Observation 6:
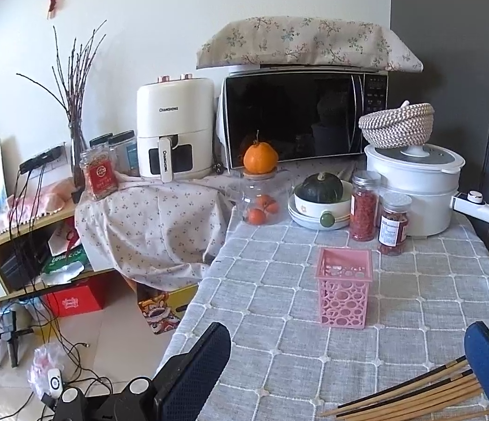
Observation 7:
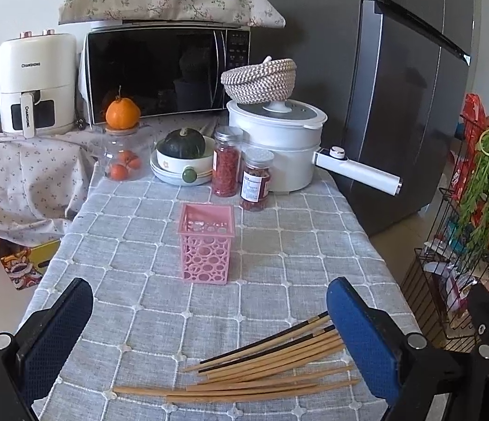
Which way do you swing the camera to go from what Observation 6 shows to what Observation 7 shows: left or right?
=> Right.
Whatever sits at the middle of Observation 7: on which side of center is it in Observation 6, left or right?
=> Right.
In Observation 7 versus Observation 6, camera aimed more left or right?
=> Right.
